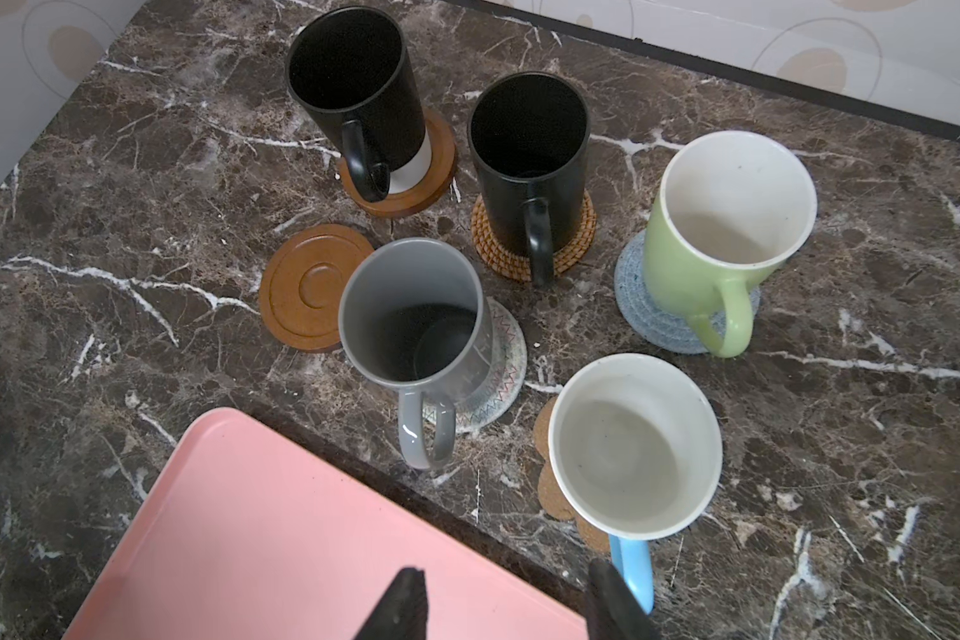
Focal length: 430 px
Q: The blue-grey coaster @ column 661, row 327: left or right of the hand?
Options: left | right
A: right
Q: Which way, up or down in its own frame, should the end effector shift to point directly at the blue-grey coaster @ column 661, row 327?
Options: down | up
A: down
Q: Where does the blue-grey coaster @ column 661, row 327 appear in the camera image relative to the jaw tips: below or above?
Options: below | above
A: above
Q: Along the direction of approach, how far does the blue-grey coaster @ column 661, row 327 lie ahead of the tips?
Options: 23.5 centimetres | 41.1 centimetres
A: 23.5 centimetres
